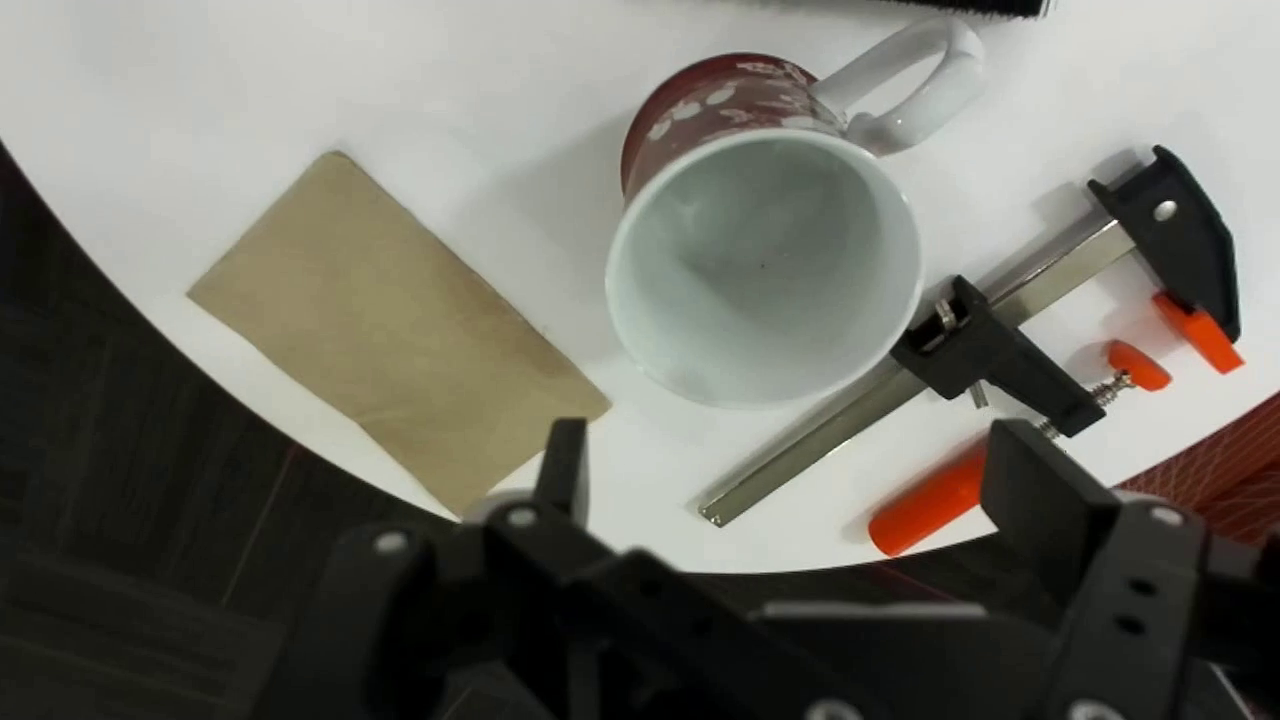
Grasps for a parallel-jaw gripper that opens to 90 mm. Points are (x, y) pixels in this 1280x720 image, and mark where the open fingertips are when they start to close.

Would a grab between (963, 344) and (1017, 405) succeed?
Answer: No

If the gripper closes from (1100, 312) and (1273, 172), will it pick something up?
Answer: Yes

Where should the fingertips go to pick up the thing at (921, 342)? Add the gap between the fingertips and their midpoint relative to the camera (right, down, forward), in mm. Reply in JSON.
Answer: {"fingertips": [[978, 394], [1065, 333]], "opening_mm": 45, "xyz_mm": [171, 1, 335]}

